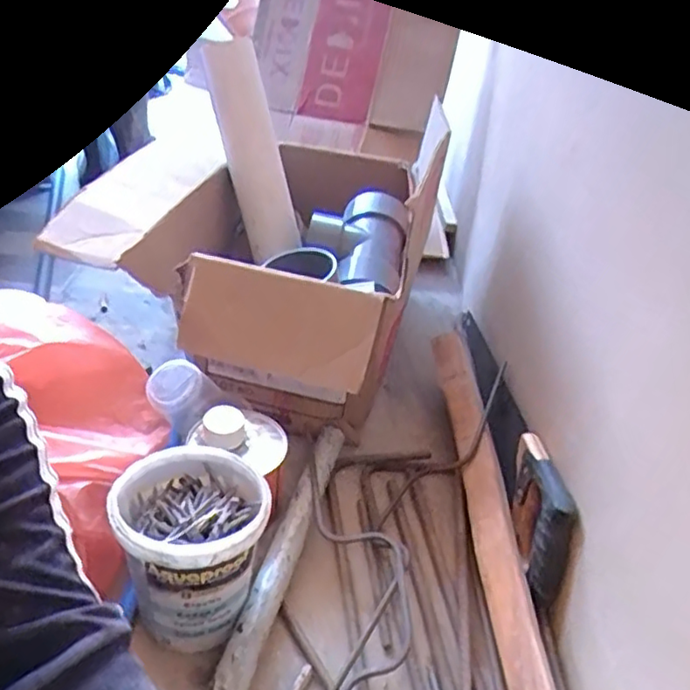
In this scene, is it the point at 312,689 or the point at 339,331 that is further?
the point at 339,331

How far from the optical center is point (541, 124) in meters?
0.769

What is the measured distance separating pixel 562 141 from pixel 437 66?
1.597 ft

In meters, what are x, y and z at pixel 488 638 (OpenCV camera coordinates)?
(0.134, 0.272, 0.605)

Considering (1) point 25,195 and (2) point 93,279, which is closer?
(2) point 93,279

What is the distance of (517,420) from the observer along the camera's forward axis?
29.86 inches

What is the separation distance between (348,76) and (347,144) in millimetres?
127

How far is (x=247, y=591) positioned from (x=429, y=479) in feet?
0.871

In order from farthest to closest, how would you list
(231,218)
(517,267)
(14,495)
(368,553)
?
(231,218)
(517,267)
(368,553)
(14,495)

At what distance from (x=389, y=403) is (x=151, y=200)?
0.411m

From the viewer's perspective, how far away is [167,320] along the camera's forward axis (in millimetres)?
1014

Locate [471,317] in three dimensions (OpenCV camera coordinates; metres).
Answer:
(0.199, -0.043, 1.028)

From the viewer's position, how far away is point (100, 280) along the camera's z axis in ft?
3.457

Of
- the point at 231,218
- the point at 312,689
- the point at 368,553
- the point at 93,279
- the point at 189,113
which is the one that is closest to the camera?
the point at 312,689

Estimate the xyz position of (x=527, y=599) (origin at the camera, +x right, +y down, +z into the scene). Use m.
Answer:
(0.166, 0.232, 0.593)

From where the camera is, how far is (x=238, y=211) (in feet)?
3.103

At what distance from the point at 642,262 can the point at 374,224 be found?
517 mm

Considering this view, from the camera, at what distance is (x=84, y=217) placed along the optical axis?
769 millimetres

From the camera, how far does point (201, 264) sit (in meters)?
0.712

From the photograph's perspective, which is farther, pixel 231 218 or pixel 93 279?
pixel 93 279

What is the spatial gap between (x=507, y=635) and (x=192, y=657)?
273mm

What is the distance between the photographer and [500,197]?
97.3 centimetres

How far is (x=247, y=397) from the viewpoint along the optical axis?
2.548 ft
